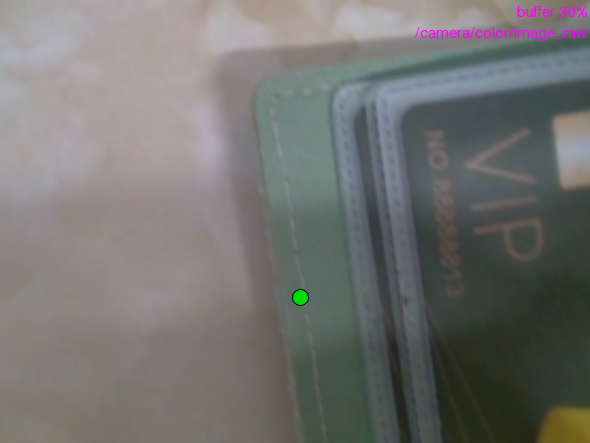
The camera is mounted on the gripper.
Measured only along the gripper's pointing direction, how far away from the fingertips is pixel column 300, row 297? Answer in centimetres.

1.0 cm

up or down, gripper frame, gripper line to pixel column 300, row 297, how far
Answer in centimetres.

1.8 cm up

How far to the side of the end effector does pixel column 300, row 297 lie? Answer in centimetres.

1.1 cm right

